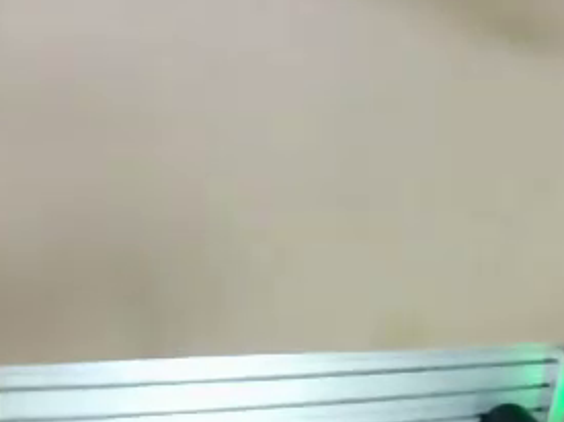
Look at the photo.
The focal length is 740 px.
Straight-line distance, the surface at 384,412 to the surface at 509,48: 15 in.
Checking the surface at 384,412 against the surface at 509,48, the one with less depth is the surface at 509,48.
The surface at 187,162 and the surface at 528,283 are 11 in apart.
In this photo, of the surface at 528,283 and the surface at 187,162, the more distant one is the surface at 528,283.
